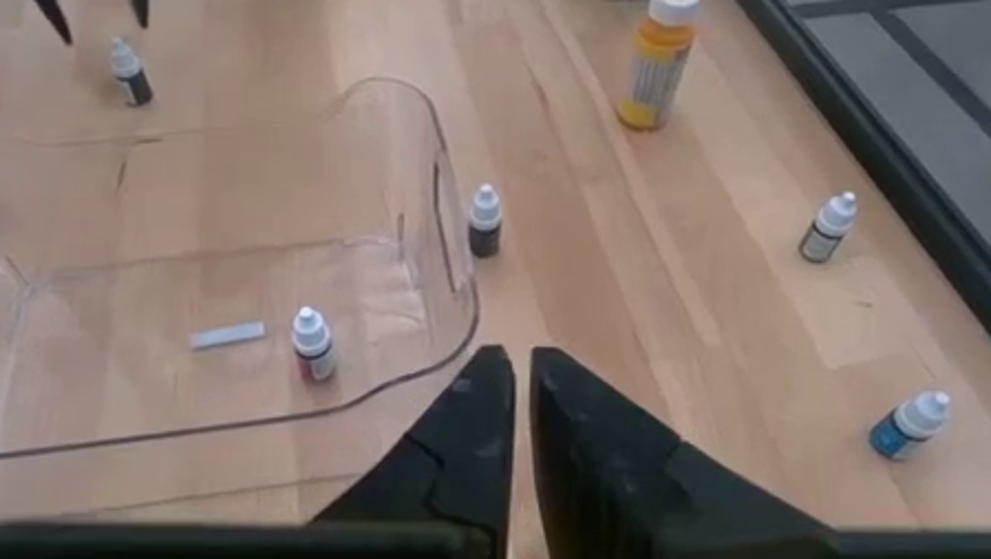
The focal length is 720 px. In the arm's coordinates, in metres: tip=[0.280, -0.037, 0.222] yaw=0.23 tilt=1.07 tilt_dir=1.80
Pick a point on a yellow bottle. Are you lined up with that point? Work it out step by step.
Yellow bottle: pixel (667, 25)
Going straight down, the gripper lands: below the image
Gap right in the image ~ 0.119 m
Gap up in the image ~ 0.335 m
Image right, in the arm's axes = (cos(yaw), sin(yaw)) = (cos(0.23), sin(0.23)) = (0.974, 0.228)
Image up, in the arm's axes = (-sin(yaw), cos(yaw)) = (-0.228, 0.974)
Move = gap right * image right + gap up * image up = 0.119 * (0.974, 0.228) + 0.335 * (-0.228, 0.974) = (0.040, 0.353) m
Goal = tip + move = (0.280, -0.037) + (0.040, 0.353) = (0.320, 0.316) m
Distance to move = sqrt(0.040**2 + 0.353**2) = 0.355 m
Lined up (within 0.02 m)? 0.355 >= 0.02, so no
